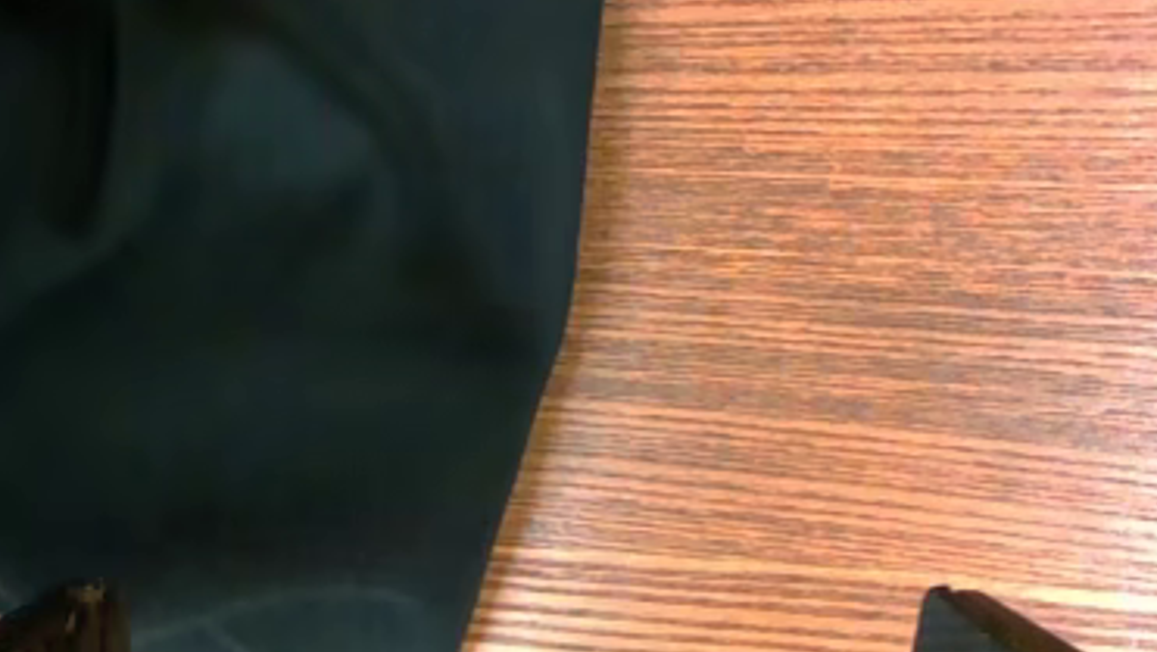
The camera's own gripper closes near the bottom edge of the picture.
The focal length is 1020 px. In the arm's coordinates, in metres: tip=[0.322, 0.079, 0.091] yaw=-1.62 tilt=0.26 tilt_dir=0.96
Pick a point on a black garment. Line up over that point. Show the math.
Black garment: at (63, 76)
Where the gripper would land: (643, 296)
Gap right in the image ≈ -0.116 m
Gap up in the image ≈ 0.038 m
Image right, in the arm's axes = (cos(yaw), sin(yaw)) = (cos(-1.62), sin(-1.62)) = (-0.049, -0.999)
Image up, in the arm's axes = (-sin(yaw), cos(yaw)) = (0.999, -0.049)
Move = gap right × image right + gap up × image up = -0.116 × (-0.049, -0.999) + 0.038 × (0.999, -0.049) = (0.044, 0.114) m
New position = tip + move = (0.322, 0.079) + (0.044, 0.114) = (0.366, 0.193) m
Distance to move = √(0.044² + 0.114²) = 0.122 m
Lined up before moving (within 0.02 m)? 0.122 ≥ 0.02, so no
